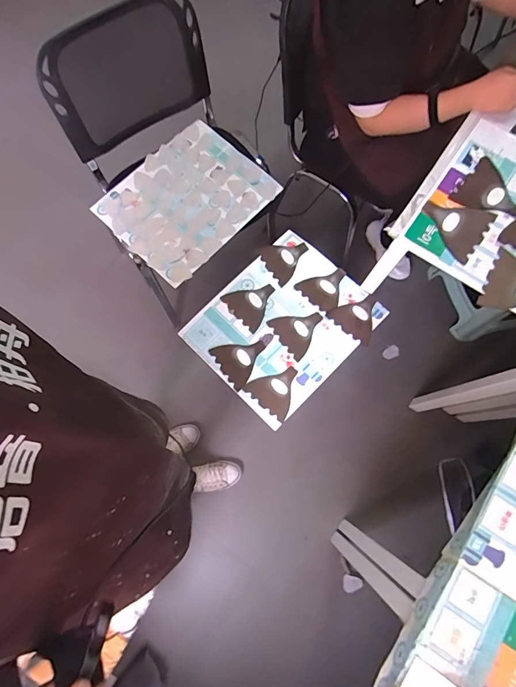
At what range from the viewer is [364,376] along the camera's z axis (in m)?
1.440

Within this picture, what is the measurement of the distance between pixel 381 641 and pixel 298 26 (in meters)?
1.774

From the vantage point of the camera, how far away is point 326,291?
3.522 feet

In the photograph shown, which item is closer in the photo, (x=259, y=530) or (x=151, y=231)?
(x=151, y=231)

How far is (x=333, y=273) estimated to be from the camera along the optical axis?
1.084m

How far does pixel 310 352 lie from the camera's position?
1013 mm

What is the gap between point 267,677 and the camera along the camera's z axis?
3.597 feet

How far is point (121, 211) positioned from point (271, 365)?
66.6cm

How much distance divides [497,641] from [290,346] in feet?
2.303

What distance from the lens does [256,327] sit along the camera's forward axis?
3.420ft

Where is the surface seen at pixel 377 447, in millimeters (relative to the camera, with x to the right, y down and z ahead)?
(439, 389, 1375)

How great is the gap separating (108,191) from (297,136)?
2.114 feet

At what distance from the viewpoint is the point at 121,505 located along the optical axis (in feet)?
1.215

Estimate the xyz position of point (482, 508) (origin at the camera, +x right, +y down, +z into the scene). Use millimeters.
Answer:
(393, 293, 656)

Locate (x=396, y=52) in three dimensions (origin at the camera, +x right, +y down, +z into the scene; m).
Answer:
(0.312, -0.656, 0.888)

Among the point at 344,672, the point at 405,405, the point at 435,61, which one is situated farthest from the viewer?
the point at 405,405

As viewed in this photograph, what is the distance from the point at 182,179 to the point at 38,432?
44.04 inches

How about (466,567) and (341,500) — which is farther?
(341,500)

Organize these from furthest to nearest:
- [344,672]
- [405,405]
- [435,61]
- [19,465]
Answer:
1. [405,405]
2. [344,672]
3. [435,61]
4. [19,465]

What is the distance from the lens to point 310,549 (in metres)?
1.232

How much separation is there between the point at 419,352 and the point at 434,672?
1081mm

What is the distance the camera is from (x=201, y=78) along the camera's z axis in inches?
46.56

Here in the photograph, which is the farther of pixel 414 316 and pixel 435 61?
pixel 414 316
